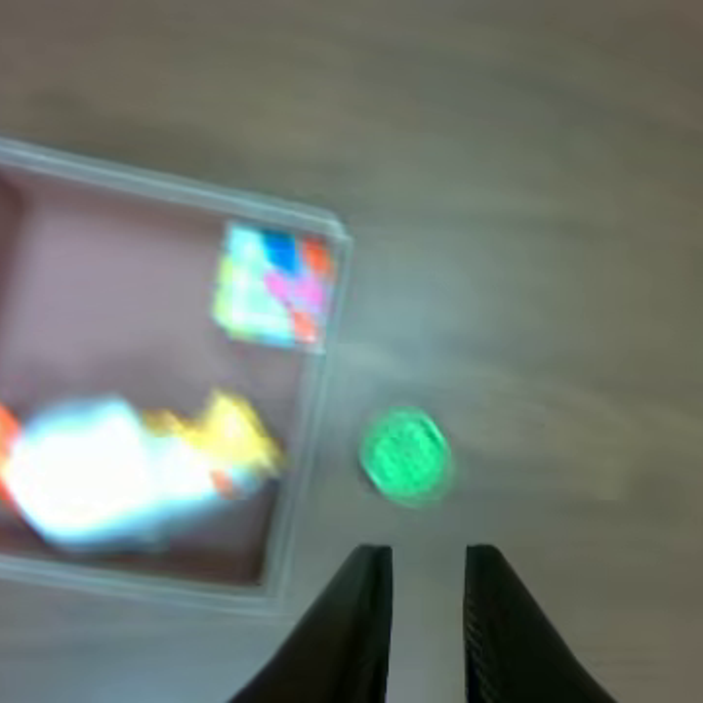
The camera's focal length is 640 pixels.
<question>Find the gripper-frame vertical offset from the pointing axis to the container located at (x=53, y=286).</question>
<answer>down: 54 mm</answer>
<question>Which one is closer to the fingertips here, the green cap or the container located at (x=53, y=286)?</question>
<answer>green cap</answer>
